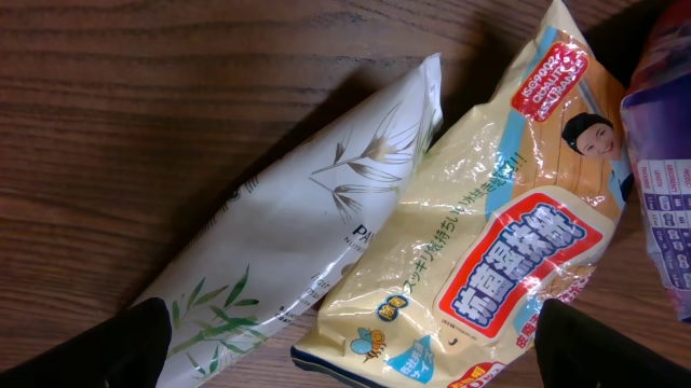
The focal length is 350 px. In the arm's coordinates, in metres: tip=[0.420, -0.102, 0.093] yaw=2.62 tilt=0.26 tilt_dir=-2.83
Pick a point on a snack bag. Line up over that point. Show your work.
Snack bag: at (492, 238)
Where the gripper would land: (323, 245)
Offset right in the image ≈ 0.086 m
Offset up in the image ≈ -0.007 m
Image right, in the arm's axes = (cos(yaw), sin(yaw)) = (cos(2.62), sin(2.62)) = (-0.867, 0.498)
Image up, in the arm's axes = (-sin(yaw), cos(yaw)) = (-0.498, -0.867)
Move = offset right * image right + offset up * image up = 0.086 * (-0.867, 0.498) + (-0.007) * (-0.498, -0.867) = (-0.071, 0.049) m
Goal = tip + move = (0.420, -0.102) + (-0.071, 0.049) = (0.349, -0.053) m
Length of the move = sqrt((-0.071)^2 + 0.049^2) = 0.086 m
Lined up already (within 0.02 m)? 0.086 >= 0.02, so no
